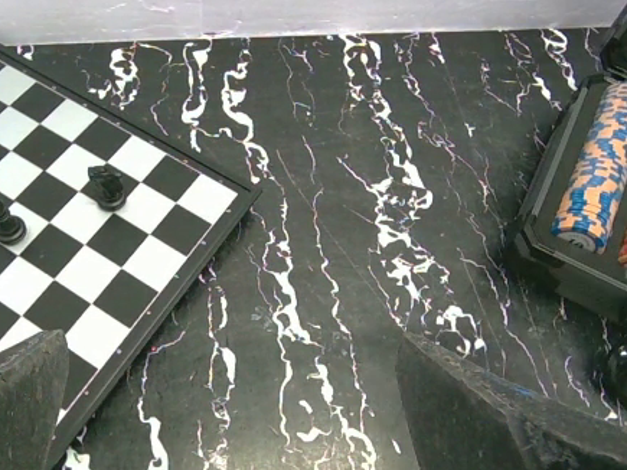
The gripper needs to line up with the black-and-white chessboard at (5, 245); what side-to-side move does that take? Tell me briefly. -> About 17.8 cm left.
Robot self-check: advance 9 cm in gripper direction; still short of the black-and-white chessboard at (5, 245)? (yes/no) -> Yes
